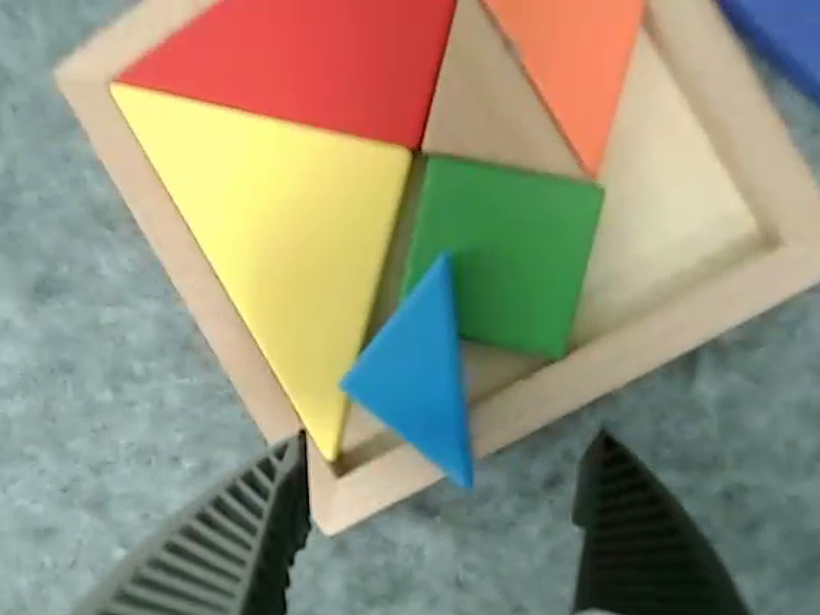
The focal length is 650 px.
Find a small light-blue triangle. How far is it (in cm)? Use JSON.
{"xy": [420, 377], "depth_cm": 12.8}
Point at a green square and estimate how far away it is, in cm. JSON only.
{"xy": [521, 254], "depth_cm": 12.8}
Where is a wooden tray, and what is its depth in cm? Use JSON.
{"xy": [645, 325], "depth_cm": 13.0}
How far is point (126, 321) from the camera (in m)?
0.15
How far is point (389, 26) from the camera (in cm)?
12.6
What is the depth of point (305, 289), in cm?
13.5
